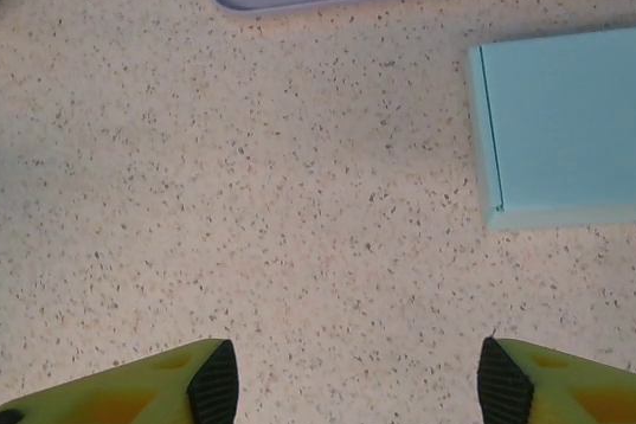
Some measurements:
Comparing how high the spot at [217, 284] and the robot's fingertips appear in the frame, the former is higher.
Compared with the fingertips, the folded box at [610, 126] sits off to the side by 0.140 m right.
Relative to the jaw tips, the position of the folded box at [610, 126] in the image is higher.
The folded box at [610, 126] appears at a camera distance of 0.252 m.
